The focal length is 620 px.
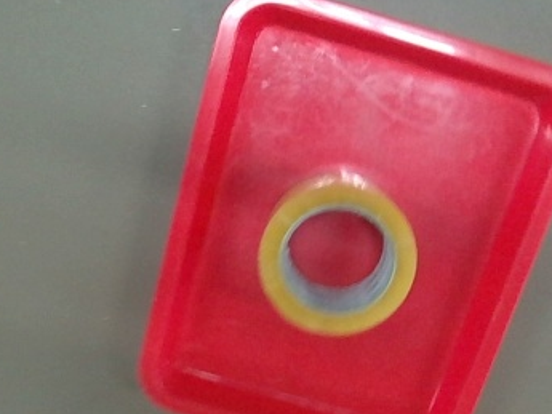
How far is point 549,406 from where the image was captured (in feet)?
1.639

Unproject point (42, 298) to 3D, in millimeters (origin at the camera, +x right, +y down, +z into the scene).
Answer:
(-191, 75, 506)

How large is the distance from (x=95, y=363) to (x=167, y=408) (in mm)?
76

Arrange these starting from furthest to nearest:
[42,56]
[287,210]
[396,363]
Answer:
[396,363], [42,56], [287,210]

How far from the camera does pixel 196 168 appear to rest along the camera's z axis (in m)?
0.446

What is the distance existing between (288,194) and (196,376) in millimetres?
171

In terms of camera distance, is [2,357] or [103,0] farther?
[2,357]

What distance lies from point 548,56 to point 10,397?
1.673 feet

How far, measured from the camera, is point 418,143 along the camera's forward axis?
1.518ft

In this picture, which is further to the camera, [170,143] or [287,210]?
[170,143]

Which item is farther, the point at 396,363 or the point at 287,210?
the point at 396,363

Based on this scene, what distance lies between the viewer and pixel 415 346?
49.6 cm

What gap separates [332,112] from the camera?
0.462m

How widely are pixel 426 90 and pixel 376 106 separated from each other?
0.037 meters

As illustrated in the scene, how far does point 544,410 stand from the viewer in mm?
500

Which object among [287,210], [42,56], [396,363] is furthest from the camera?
[396,363]

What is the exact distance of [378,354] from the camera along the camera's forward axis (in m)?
0.499

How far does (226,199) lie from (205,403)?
165mm

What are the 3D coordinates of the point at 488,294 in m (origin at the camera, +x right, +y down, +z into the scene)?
(0.164, 0.068, 0.470)

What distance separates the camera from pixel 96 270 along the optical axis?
0.499 meters

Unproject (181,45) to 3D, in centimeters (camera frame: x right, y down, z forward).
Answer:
(-6.8, -11.7, 45.9)

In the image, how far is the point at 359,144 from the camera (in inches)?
18.34

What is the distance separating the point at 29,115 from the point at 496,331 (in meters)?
0.392
